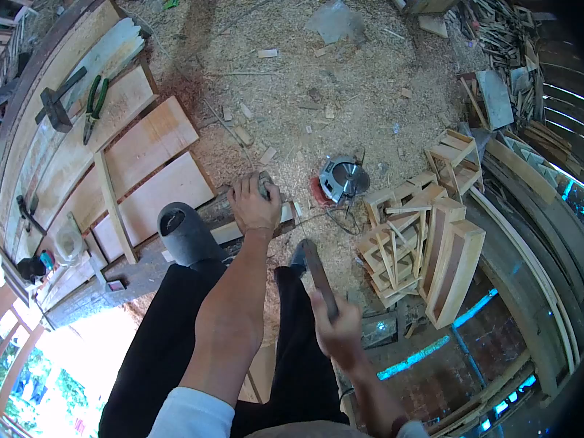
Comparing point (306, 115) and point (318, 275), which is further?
point (306, 115)

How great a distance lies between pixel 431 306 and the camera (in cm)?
91.0

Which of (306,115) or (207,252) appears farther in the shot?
(306,115)

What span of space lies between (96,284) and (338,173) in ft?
3.452

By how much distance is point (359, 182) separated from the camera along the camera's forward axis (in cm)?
87.1

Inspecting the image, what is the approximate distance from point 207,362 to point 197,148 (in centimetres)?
85.7

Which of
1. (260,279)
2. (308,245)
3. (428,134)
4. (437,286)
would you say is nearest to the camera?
(260,279)

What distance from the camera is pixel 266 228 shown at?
0.436 meters

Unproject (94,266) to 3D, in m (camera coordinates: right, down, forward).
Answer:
(-0.655, 0.163, 0.523)

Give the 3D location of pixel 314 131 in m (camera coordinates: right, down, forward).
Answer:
(0.104, -0.389, 0.955)

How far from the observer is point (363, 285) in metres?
1.275

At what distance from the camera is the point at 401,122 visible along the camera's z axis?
94.8 centimetres

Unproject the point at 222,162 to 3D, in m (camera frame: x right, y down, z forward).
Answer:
(-0.291, -0.238, 0.895)

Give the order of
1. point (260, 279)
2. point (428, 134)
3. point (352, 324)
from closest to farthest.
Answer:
point (352, 324) < point (260, 279) < point (428, 134)

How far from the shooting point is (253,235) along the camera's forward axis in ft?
1.317

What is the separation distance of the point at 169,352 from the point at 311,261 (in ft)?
0.835

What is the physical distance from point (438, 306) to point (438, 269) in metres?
0.200

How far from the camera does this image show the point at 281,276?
0.888m

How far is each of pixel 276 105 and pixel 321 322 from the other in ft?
2.887

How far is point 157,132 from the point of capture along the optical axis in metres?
0.404

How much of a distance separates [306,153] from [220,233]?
0.633 meters

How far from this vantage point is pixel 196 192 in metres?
0.473

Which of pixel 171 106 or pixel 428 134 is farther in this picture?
pixel 428 134
